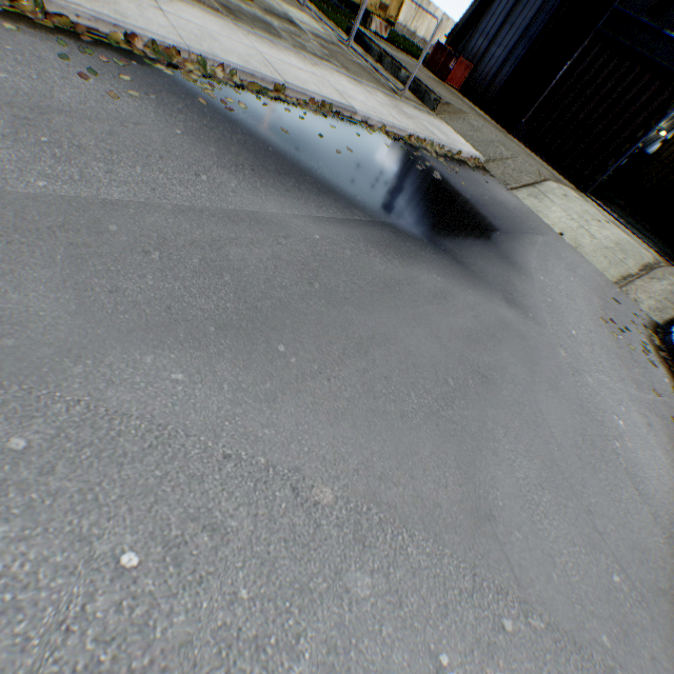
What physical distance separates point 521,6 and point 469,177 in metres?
12.9

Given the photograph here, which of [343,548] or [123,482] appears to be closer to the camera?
[123,482]

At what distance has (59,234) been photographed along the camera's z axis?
247cm

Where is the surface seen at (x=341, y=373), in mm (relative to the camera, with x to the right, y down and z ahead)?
(40, 310, 2877)

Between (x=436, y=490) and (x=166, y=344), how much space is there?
2246 mm

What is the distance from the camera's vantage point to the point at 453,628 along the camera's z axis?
2023mm

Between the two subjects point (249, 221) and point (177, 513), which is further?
point (249, 221)

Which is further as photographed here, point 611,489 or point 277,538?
point 611,489

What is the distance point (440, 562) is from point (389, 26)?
33279 mm

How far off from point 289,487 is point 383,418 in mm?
1001

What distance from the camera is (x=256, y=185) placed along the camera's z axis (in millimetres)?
4137

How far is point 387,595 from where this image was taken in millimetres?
1970

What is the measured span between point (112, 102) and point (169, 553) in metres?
4.65

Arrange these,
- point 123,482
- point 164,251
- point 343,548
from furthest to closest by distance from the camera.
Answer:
point 164,251 > point 343,548 > point 123,482

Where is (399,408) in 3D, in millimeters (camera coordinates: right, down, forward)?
(545, 619, 2934)

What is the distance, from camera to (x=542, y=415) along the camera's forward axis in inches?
153

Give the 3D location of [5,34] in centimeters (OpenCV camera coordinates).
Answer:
(-365, -334, 372)

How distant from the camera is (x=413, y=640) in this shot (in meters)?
1.89

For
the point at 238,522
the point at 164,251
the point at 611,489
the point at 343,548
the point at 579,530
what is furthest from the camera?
the point at 611,489

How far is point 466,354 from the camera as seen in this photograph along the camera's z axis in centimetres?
394

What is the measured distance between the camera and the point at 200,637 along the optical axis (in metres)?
1.52

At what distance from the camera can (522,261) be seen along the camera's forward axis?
714 cm

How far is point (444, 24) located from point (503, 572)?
5251cm
